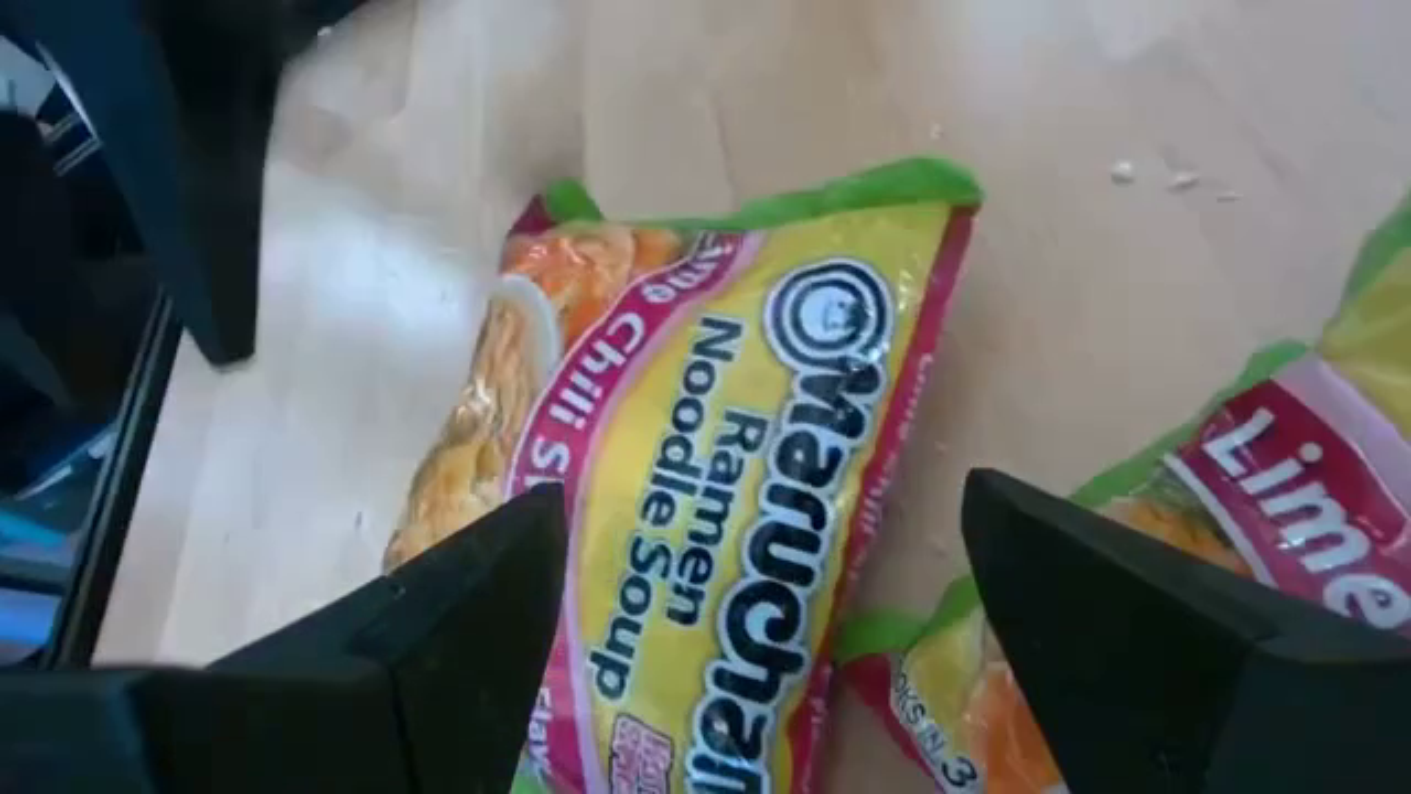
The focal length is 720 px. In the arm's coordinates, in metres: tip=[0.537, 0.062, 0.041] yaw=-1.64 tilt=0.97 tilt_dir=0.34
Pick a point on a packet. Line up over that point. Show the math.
Packet: at (702, 362)
Where the gripper would land: (791, 533)
Gap right in the picture ~ -0.012 m
Gap up in the picture ~ 0.031 m
Picture right, in the arm's axes = (cos(yaw), sin(yaw)) = (cos(-1.64), sin(-1.64)) = (-0.069, -0.998)
Picture up, in the arm's axes = (-sin(yaw), cos(yaw)) = (0.998, -0.069)
Move = gap right * picture right + gap up * picture up = -0.012 * (-0.069, -0.998) + 0.031 * (0.998, -0.069) = (0.032, 0.010) m
Target = tip + move = (0.537, 0.062) + (0.032, 0.010) = (0.569, 0.072) m
Distance to move = sqrt(0.032**2 + 0.010**2) = 0.034 m
Lined up already (within 0.02 m)? 0.034 >= 0.02, so no
